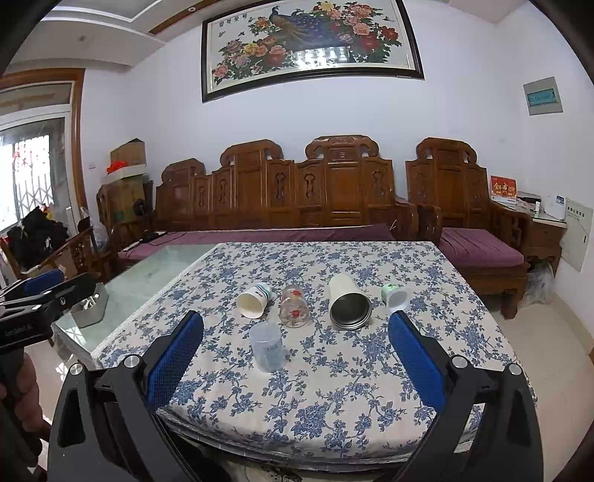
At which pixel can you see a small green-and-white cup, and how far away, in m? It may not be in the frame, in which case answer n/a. (395, 297), 0.486 meters
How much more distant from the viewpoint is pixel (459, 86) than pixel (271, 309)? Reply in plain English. The distance from the camera to pixel (459, 86) minus the distance to pixel (271, 309) comes out to 0.513 meters.
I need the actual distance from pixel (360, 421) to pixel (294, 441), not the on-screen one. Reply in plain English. Measured point to point, pixel (360, 421) and pixel (294, 441) are 0.102 meters apart.
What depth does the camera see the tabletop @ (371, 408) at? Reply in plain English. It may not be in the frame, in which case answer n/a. The tabletop @ (371, 408) sits 0.278 meters from the camera.
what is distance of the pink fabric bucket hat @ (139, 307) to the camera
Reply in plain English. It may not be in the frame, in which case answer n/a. n/a
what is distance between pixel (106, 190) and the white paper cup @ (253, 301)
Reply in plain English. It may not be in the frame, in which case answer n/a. Going straight from pixel (106, 190) to the white paper cup @ (253, 301) covers 2.028 meters.
